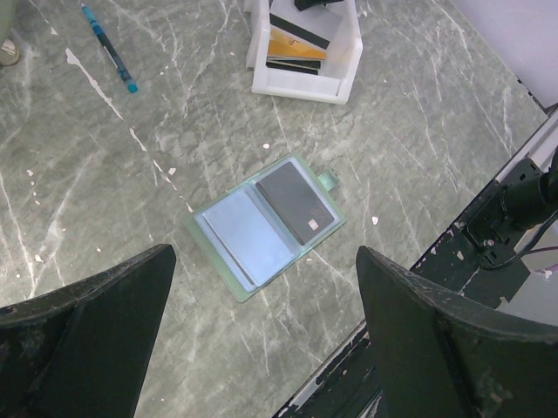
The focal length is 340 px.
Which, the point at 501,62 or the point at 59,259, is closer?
the point at 59,259

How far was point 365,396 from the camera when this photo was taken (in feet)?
1.152

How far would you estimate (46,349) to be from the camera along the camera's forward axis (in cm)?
7.2

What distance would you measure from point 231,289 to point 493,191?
406 mm

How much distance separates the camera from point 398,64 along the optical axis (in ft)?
1.687

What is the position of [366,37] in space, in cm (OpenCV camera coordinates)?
(13.3, -26.3, 51.0)

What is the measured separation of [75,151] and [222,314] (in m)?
0.219

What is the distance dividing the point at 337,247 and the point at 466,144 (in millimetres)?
281

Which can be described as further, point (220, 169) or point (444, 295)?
point (220, 169)

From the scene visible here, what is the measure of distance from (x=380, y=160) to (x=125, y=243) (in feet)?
1.056

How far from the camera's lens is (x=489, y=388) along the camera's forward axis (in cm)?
6.5

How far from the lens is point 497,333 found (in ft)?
0.214

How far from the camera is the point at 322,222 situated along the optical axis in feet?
1.260

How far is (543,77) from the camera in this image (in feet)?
2.020

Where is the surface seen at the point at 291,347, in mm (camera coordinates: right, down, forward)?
(14, 138, 345)

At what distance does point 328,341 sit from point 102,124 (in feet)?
1.075

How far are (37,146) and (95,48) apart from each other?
0.431ft

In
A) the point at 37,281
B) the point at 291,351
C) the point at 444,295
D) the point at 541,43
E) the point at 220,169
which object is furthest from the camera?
the point at 541,43

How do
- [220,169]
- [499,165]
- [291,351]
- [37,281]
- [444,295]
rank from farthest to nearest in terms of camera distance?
1. [499,165]
2. [220,169]
3. [291,351]
4. [37,281]
5. [444,295]

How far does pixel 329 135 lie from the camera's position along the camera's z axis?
43.5cm

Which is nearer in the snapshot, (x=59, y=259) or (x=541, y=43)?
(x=59, y=259)

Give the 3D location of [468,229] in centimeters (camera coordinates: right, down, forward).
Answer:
(25.2, 2.4, 44.8)

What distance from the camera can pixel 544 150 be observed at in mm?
559
